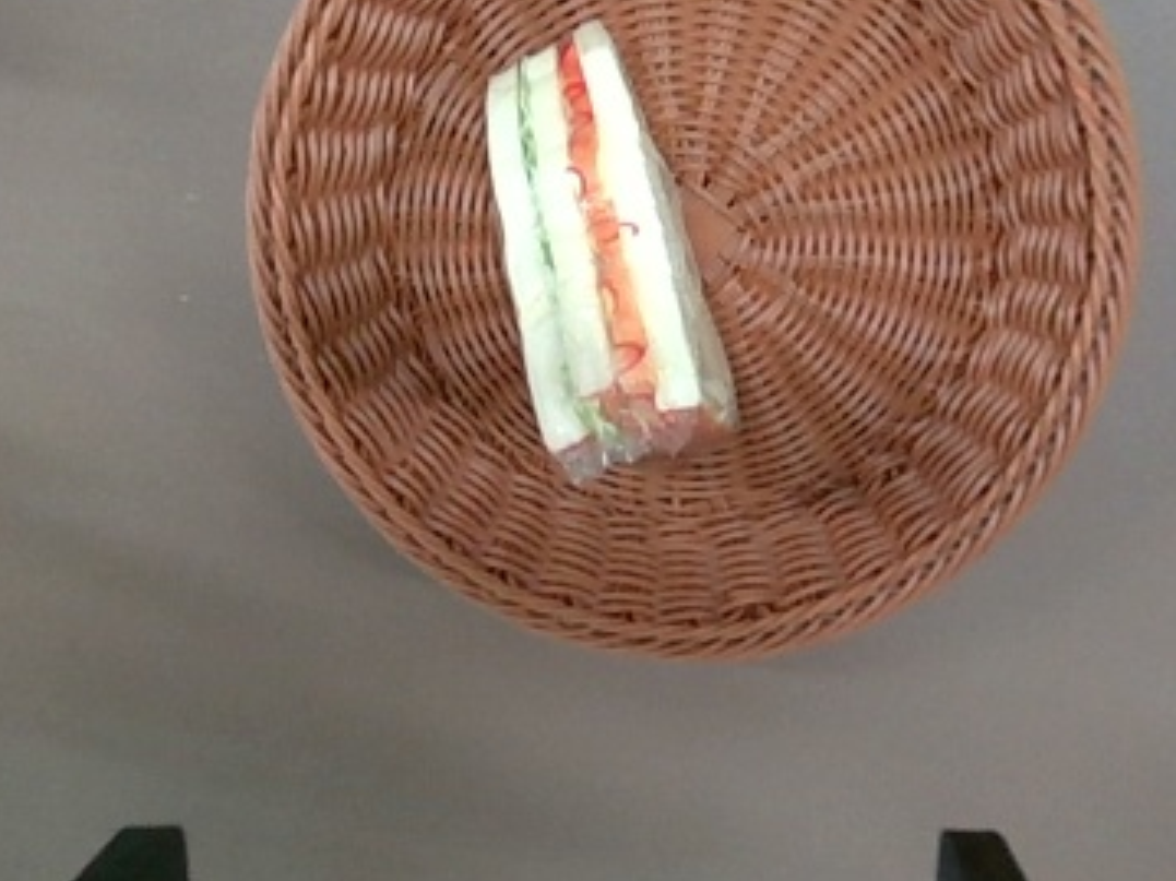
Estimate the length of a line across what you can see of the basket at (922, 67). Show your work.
Real span ≈ 29.1 cm
Edges: (247, 211), (1138, 211)
Span in the image = 1138 − 247 = 891 px
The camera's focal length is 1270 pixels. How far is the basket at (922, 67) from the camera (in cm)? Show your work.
Depth = focal length × real span ÷ span in the image = 1270 × 29.1 ÷ 891 = 41.5 cm
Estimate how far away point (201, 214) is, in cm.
47.7
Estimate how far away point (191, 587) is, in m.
0.517
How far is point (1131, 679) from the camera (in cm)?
51.3
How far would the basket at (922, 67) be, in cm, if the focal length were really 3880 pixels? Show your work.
Depth = focal length × real span ÷ span in the image = 3880 × 29.1 ÷ 891 = 126.7 cm
